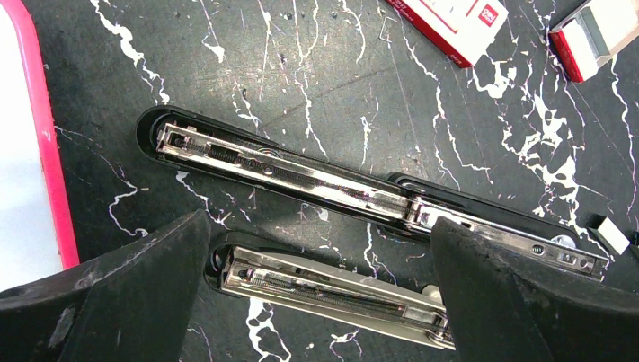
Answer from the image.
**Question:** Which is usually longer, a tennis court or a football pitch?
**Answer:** A football pitch

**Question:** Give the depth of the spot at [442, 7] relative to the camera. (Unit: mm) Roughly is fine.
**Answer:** about 211mm

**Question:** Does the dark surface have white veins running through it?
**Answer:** Yes, white veins run across the dark surface.

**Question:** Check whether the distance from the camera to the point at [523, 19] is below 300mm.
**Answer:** yes

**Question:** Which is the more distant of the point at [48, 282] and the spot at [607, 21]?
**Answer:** the spot at [607, 21]

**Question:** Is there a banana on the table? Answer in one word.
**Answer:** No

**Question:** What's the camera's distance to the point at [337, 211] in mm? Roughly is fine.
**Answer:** about 211mm

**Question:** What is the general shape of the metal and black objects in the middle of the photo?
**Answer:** They are long and narrow, like bars.

